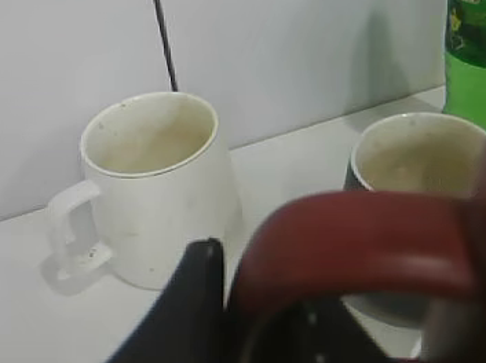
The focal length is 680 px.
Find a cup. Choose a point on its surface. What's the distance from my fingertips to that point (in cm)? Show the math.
Where the fingertips would meet: pixel (246, 312), depth: about 12.0 cm
Cup: pixel (159, 190), depth: about 36.5 cm
Forward = object depth - fingertip depth = 36.5 - 12.0 = 24.5 cm
Right of the fingertips: about -4.2 cm
Down from the fingertips: about 0.6 cm
Total distance = sqrt(forward^2 + right^2 + down^2) = sqrt(24.5^2 + (-4.2)^2 + 0.6^2) = 24.9 cm
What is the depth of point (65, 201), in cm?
36.9
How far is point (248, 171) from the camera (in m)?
0.488
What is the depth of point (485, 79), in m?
0.388
